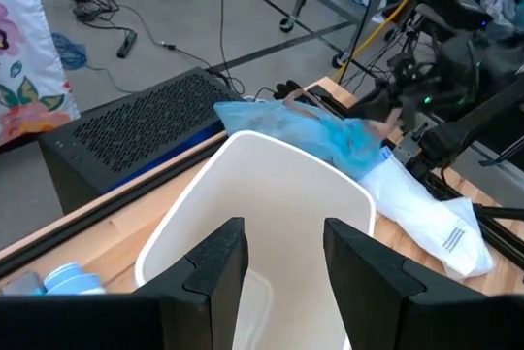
> Would a 400 mm advance of the TCP along its approach vector fall short of the blue-and-white cylinder at (x=71, y=280)?
no
> to point at the blue-and-white cylinder at (x=71, y=280) how must the gripper move in left right and up down
Roughly is fine.
Approximately 273 mm to the left and 228 mm down.
